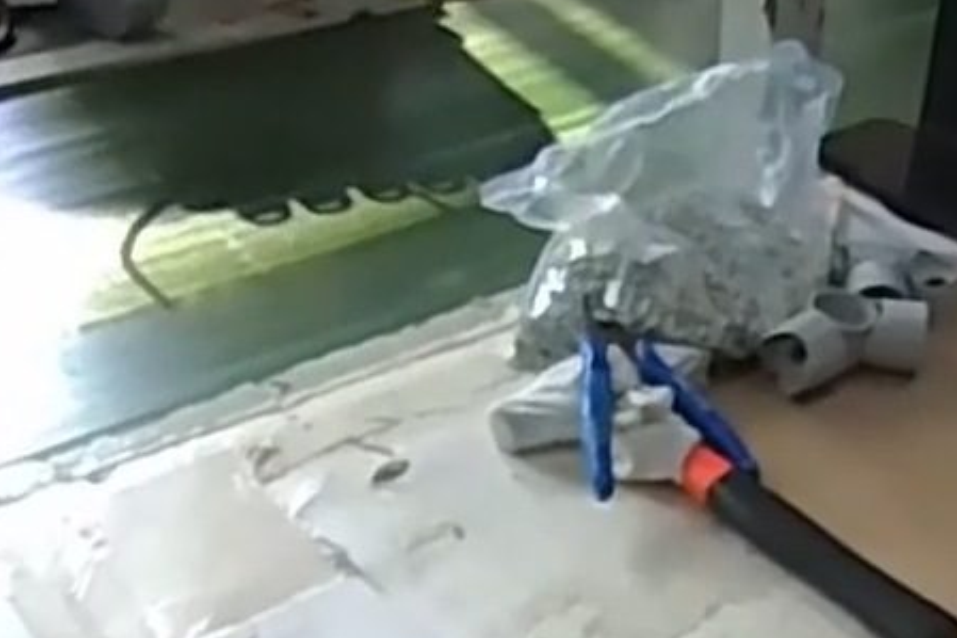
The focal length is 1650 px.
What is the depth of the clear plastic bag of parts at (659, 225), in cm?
83.0
